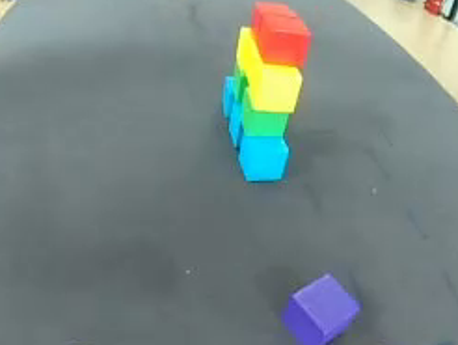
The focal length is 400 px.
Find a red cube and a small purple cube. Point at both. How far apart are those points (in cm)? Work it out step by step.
Red cube: pixel (283, 36), depth ≈ 25.4 cm
Small purple cube: pixel (321, 308), depth ≈ 21.1 cm
Difference across the image ≈ 17.8 cm
Depth difference = 25.4 - 21.1 = 4.3 cm
Distance = √(difference across the image² + depth difference²) = √(17.8² + 4.3²) = 18.3 cm
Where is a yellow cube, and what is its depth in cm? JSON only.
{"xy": [276, 84], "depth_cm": 26.7}
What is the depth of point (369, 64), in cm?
51.2
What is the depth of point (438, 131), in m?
0.417
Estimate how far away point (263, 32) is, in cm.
26.6
